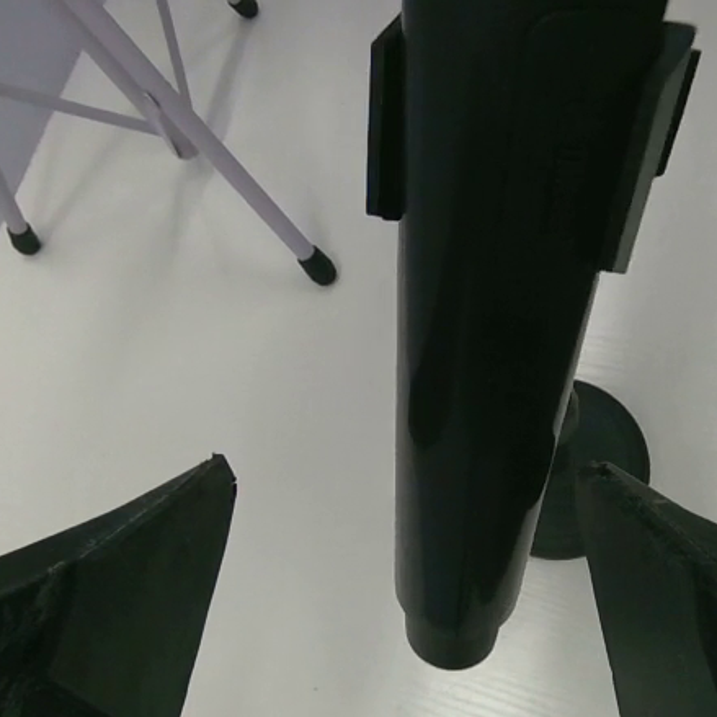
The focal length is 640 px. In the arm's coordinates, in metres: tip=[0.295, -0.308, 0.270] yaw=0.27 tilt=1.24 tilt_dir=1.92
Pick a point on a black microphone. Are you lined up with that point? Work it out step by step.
Black microphone: pixel (525, 115)
Spot straight below the gripper: (518, 576)
Error right in the picture ≈ 0.037 m
Error up in the picture ≈ 0.027 m
Picture right, in the arm's axes = (cos(yaw), sin(yaw)) = (cos(0.27), sin(0.27)) = (0.964, 0.267)
Picture up, in the arm's axes = (-sin(yaw), cos(yaw)) = (-0.267, 0.964)
Move = error right × picture right + error up × picture up = 0.037 × (0.964, 0.267) + 0.027 × (-0.267, 0.964) = (0.028, 0.036) m
New position = tip + move = (0.295, -0.308) + (0.028, 0.036) = (0.323, -0.272) m
Distance to move = √(0.028² + 0.036²) = 0.046 m
Lined up (within 0.02 m)? 0.046 ≥ 0.02, so no
